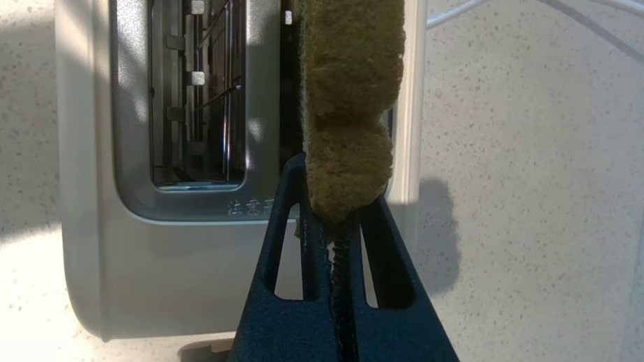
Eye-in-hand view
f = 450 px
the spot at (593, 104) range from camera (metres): 0.427
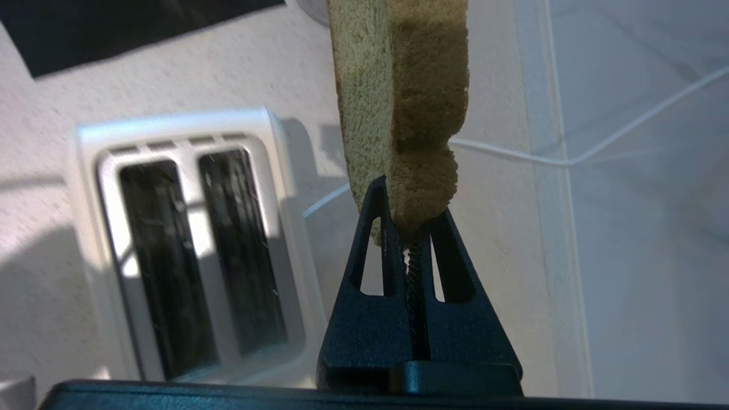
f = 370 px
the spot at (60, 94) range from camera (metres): 0.330
